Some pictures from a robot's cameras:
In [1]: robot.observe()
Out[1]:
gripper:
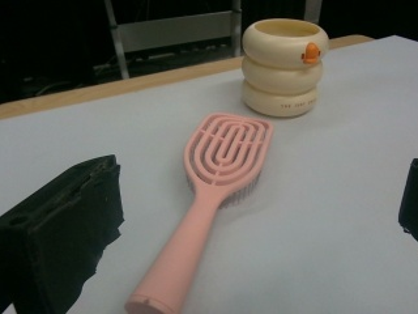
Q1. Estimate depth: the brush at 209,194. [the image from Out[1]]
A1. about 23 cm

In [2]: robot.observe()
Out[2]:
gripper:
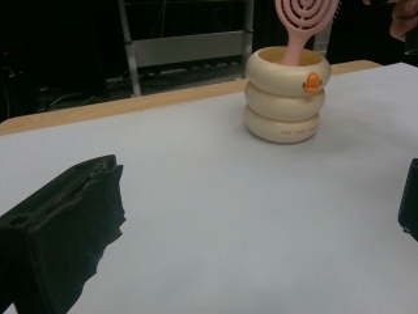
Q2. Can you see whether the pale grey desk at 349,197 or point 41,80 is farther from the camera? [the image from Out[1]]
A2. point 41,80

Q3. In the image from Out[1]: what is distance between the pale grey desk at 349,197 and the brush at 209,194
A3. about 13 cm

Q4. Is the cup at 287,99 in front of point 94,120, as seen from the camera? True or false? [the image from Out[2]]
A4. true

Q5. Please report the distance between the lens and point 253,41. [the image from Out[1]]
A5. about 32 cm

